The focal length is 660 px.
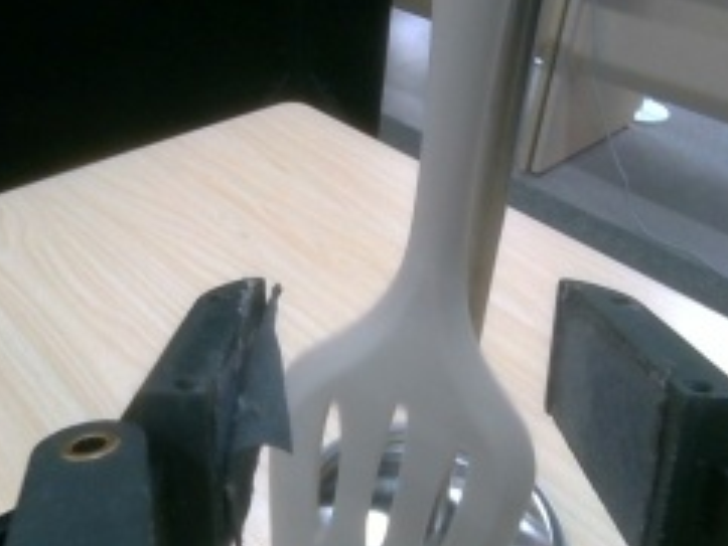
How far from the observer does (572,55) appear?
5.840 feet

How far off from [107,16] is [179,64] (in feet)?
0.455

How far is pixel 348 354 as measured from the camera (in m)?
0.167

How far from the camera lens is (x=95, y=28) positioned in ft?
2.899

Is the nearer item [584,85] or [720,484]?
[720,484]

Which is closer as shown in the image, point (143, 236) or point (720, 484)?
point (720, 484)

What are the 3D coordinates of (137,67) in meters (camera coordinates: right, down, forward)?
(-0.332, -0.300, 0.955)

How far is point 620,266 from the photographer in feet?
1.725

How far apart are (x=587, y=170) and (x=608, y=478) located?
212.2 centimetres

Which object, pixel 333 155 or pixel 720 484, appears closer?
pixel 720 484

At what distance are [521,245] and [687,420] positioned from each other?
480mm

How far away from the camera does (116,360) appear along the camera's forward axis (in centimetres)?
41.6

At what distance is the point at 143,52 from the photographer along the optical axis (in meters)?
0.955

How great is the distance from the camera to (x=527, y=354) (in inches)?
17.35

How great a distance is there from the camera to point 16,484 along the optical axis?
13.44 inches

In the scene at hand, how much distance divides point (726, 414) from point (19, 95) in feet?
3.114

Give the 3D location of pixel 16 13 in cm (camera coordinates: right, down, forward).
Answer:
(-43.0, -32.2, 80.3)
